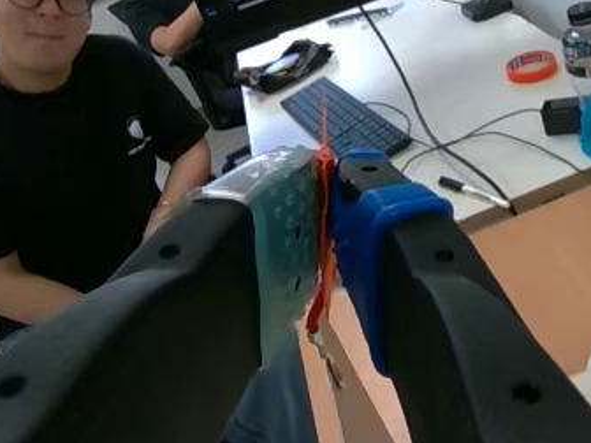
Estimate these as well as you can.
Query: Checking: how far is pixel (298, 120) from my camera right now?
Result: 1.356m
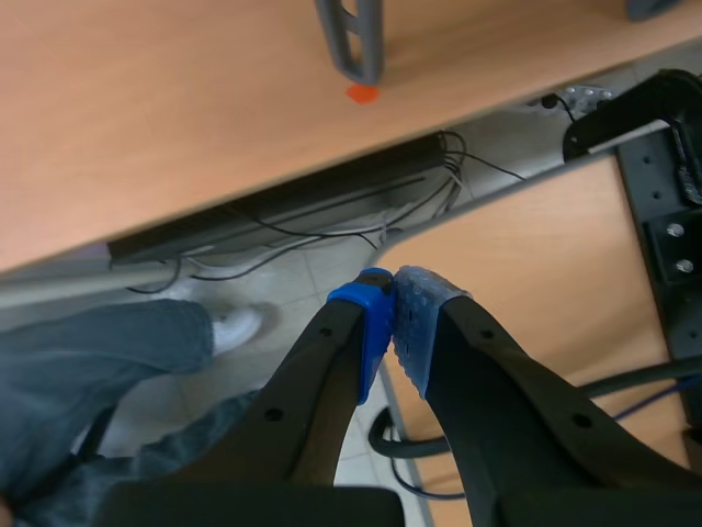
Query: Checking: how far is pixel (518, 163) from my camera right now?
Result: 1.077m
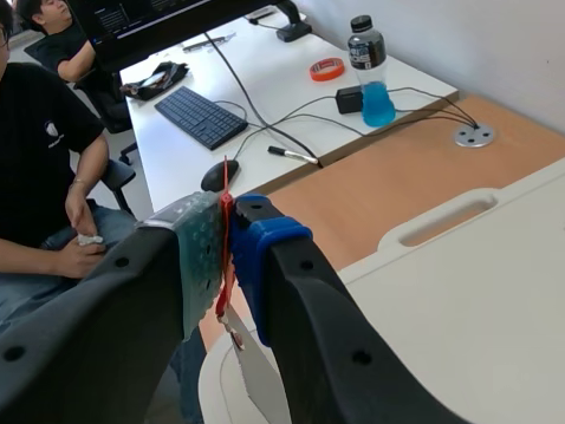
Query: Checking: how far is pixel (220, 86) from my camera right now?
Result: 1.344m
